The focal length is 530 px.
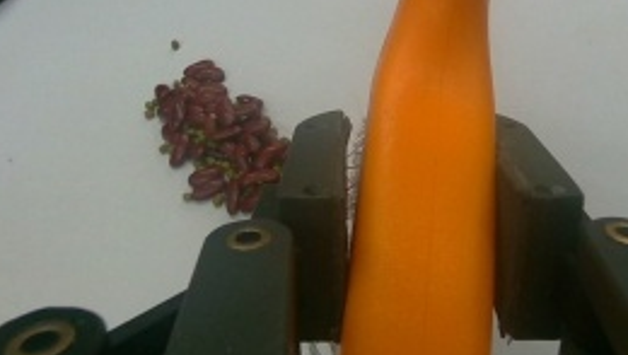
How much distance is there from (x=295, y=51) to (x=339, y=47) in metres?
0.02

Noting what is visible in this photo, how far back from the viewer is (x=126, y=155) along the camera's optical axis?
0.27 m

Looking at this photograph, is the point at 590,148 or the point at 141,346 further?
the point at 590,148

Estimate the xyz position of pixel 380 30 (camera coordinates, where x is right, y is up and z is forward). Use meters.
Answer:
(0.036, 0.080, 0.280)

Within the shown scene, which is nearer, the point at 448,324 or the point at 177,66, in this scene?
the point at 448,324

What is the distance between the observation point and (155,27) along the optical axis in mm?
323

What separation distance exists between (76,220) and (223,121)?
79 mm

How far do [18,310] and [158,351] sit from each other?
0.19m

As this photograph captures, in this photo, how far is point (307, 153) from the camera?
9.0cm

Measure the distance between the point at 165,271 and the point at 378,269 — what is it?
0.538ft

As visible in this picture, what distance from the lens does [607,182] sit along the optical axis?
0.20 meters

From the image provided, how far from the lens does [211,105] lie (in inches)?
10.54

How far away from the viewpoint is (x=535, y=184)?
2.88 inches

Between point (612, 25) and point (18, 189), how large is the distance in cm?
30.3

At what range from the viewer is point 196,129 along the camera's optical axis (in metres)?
0.26

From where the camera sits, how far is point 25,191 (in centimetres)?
26.8

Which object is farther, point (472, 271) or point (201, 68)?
point (201, 68)

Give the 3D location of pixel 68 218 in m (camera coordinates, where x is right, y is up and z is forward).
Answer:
(-0.110, -0.018, 0.251)

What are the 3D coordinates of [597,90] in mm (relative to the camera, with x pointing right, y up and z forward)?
(129, 39, 225)

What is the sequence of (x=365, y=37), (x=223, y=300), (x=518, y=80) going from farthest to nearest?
1. (x=365, y=37)
2. (x=518, y=80)
3. (x=223, y=300)

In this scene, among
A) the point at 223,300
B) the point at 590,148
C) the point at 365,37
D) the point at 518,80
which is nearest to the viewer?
the point at 223,300

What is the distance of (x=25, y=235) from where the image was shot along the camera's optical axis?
25.2 centimetres

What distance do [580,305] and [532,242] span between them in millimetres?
10
